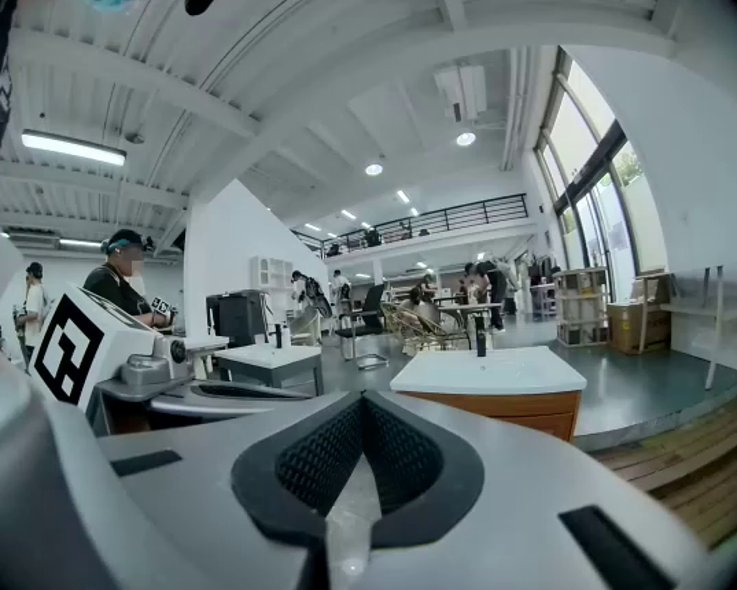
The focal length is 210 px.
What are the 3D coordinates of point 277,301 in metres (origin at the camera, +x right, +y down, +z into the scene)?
(-1.815, 0.130, 3.927)

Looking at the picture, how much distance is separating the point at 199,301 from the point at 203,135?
1975 mm

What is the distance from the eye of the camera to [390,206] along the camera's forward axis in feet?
21.278

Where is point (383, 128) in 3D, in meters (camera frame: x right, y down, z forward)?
(0.400, -4.109, 4.241)

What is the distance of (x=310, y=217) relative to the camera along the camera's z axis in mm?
6421

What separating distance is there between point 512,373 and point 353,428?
702 millimetres

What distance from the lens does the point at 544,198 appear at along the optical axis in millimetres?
3868

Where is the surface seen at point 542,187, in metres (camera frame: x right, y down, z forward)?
(4.306, -2.609, 3.849)

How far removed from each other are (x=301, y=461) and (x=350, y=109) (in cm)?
543.9

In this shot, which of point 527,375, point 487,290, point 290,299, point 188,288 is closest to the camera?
point 527,375

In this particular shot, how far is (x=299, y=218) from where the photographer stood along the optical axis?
6.334 metres

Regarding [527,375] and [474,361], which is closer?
[527,375]

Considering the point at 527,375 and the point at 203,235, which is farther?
the point at 203,235

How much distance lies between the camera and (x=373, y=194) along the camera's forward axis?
5.994 meters

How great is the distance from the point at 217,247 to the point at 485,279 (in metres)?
4.384

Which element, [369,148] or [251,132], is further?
[369,148]

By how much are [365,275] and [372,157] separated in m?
3.682

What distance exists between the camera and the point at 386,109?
3.636m

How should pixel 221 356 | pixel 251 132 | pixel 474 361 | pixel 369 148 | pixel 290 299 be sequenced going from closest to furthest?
pixel 474 361, pixel 221 356, pixel 251 132, pixel 290 299, pixel 369 148

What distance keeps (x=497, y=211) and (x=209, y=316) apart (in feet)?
23.069

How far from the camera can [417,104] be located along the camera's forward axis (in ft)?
11.451

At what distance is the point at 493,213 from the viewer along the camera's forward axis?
5.216 m

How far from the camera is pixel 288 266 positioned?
447.8cm
